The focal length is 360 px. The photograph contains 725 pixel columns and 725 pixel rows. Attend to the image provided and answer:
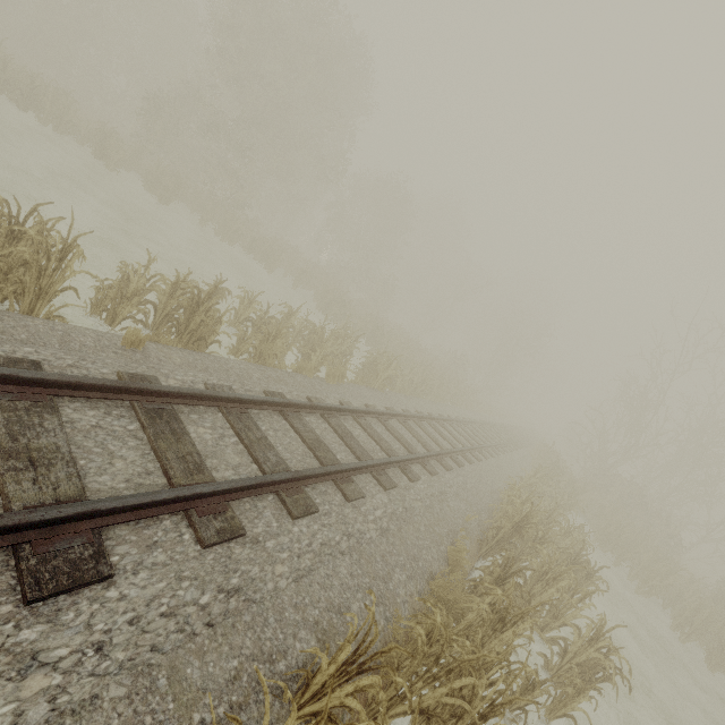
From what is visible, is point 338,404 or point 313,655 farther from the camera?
point 338,404

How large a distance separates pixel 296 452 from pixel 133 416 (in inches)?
90.6

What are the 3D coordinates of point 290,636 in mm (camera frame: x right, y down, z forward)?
(-643, 2445, 3240)

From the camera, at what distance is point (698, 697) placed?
397 inches

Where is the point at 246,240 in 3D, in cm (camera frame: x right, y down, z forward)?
(-719, -754, 2245)

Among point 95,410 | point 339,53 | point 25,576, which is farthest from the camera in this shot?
point 339,53

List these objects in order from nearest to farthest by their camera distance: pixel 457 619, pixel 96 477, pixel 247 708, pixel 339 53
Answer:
pixel 247 708 < pixel 96 477 < pixel 457 619 < pixel 339 53

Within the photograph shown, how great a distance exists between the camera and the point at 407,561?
532 cm

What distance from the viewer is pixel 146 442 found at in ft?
12.6

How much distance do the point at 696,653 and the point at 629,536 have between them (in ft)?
13.7

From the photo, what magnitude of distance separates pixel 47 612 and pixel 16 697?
397 mm

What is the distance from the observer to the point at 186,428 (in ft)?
14.2

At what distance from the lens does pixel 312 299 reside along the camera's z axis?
24.1 meters

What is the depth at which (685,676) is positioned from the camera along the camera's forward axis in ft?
35.2

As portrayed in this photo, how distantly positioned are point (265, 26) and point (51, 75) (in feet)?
80.4

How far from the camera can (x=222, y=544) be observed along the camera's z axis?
11.1 ft

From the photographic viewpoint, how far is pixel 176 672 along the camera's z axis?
2.50 meters

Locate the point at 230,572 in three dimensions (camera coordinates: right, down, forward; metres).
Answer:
(-1.18, 1.87, 3.23)

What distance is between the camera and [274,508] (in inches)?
167

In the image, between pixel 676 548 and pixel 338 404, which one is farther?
pixel 676 548

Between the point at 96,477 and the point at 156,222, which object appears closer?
the point at 96,477
